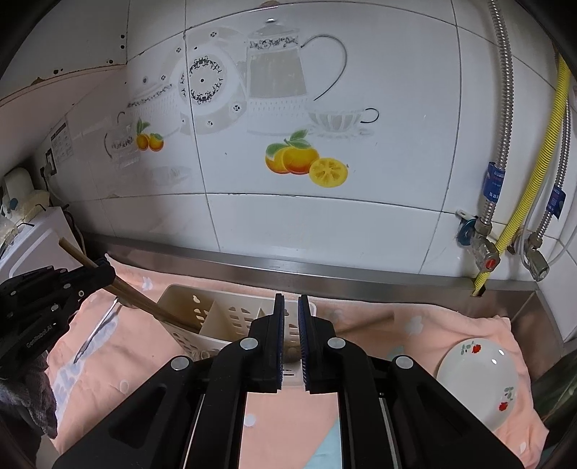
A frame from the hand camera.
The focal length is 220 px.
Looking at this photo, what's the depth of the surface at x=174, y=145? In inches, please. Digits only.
10.6
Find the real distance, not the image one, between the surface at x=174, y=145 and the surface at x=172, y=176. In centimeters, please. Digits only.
5.3
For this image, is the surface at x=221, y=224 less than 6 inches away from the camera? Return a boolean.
False
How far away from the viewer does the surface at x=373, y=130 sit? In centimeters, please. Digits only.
20.8
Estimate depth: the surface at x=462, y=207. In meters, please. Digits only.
0.225
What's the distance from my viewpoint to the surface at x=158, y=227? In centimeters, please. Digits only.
37.9
